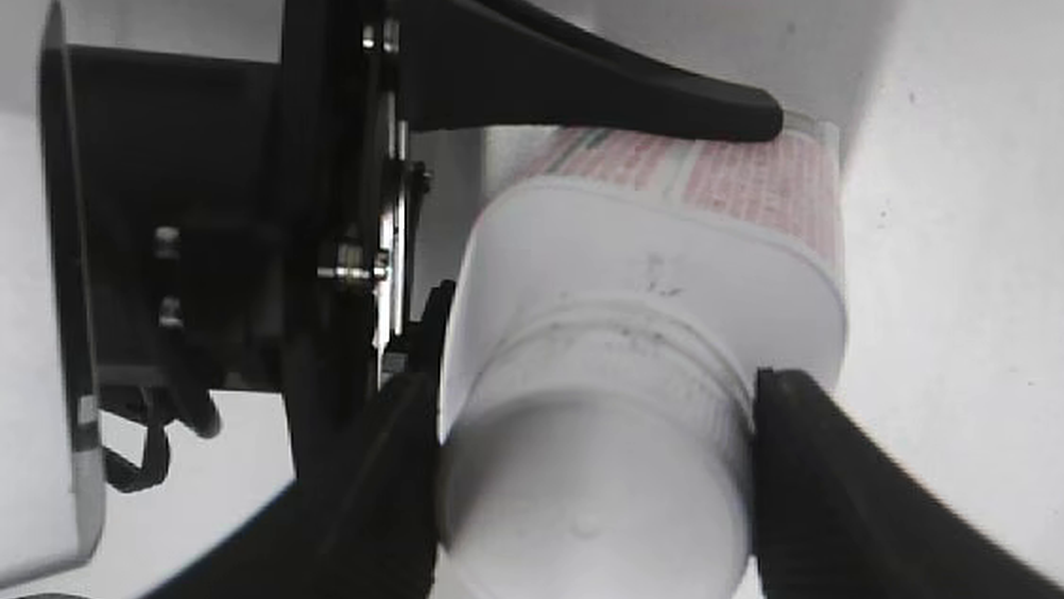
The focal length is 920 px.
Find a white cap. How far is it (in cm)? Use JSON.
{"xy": [594, 490], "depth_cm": 10.6}
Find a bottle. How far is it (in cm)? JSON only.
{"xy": [645, 271], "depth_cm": 12.2}
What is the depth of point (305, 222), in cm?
14.6
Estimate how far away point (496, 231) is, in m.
0.13
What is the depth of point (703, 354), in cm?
11.5
